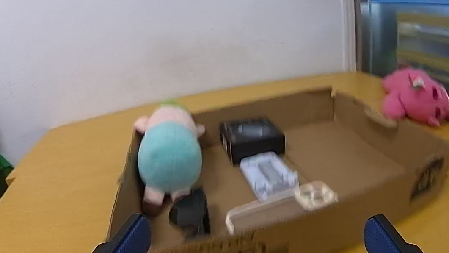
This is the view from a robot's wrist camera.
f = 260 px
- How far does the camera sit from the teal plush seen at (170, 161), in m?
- about 0.328 meters
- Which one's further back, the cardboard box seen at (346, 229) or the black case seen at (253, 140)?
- the black case
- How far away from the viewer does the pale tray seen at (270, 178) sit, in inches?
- about 14.8 inches
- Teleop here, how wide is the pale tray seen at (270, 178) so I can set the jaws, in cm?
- about 6.8 centimeters
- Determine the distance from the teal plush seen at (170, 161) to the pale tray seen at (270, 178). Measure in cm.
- about 14.4 centimeters
